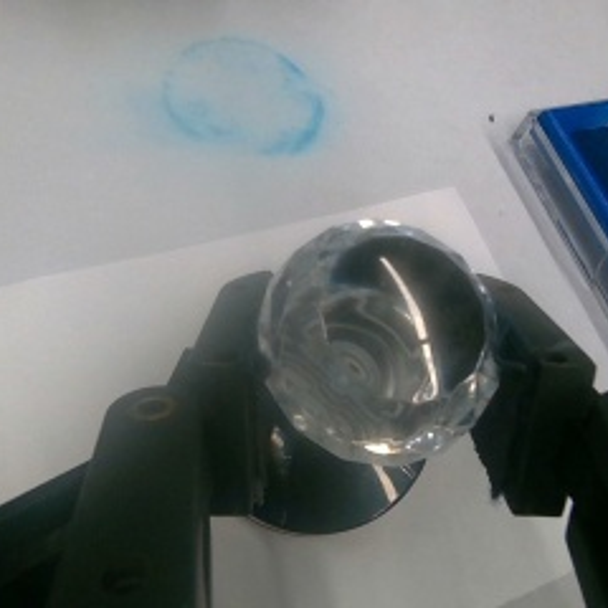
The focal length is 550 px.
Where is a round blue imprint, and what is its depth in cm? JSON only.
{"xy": [241, 100], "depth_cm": 16.6}
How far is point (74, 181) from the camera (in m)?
0.14
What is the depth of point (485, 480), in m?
0.14
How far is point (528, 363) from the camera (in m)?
0.08
